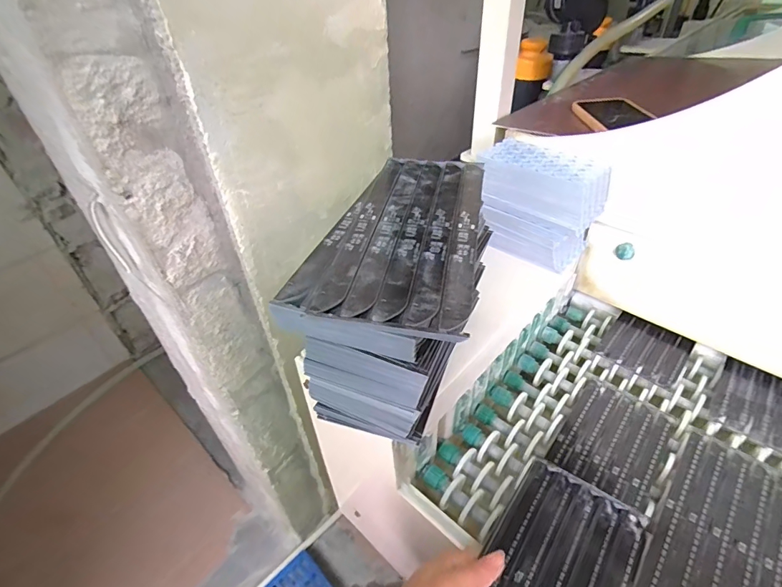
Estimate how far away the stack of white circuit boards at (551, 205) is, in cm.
55.6
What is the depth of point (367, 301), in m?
0.311
